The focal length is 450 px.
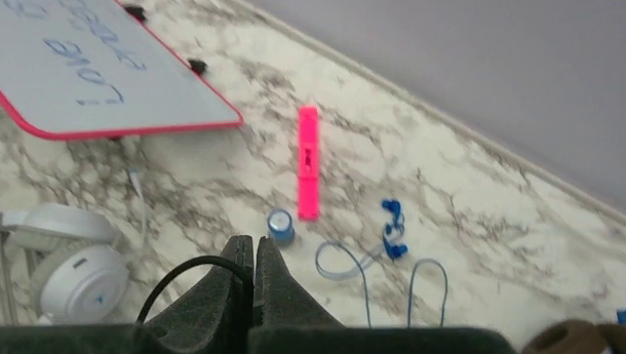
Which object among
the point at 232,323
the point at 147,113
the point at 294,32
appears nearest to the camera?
the point at 232,323

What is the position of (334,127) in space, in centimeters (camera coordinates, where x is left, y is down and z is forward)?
(-2.7, -6.7, 61.8)

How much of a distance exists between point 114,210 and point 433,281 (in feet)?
1.344

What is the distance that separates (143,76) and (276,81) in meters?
0.197

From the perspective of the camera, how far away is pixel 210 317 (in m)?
0.078

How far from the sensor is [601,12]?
40.7 cm

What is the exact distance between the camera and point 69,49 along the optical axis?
0.474 meters

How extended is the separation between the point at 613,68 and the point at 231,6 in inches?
20.44

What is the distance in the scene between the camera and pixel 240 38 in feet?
2.242

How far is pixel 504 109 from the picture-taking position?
22.24 inches

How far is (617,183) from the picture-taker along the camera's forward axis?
55.0cm

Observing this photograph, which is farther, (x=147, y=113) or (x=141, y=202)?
(x=141, y=202)

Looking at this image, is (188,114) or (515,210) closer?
(188,114)

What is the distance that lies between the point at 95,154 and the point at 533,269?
0.580m

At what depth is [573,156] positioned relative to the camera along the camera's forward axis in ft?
1.834

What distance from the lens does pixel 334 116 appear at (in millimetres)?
627

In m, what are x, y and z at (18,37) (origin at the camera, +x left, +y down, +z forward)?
(0.304, -0.145, 0.436)

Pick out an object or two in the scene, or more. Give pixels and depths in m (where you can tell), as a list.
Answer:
- thin black cord (174, 273)
- white-grey headphones (76, 284): 0.429 m
